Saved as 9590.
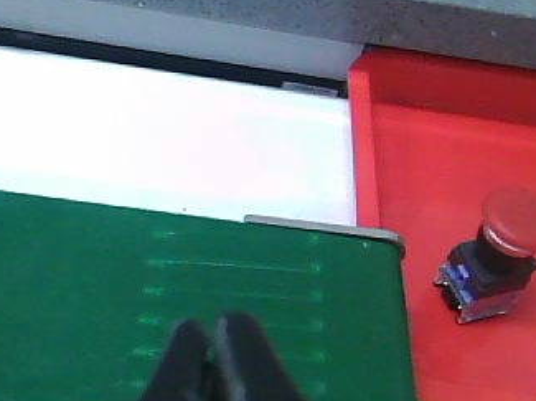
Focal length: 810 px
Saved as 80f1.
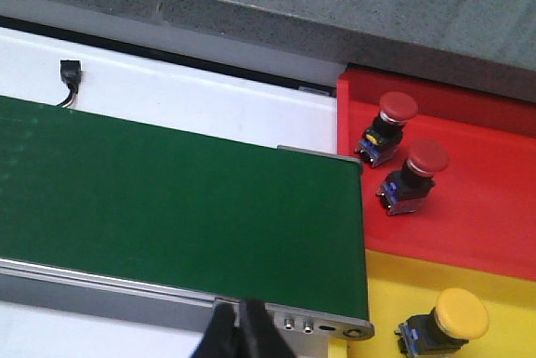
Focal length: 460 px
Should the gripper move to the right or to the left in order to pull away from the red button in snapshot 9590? Left.
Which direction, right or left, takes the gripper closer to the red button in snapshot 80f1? Right.
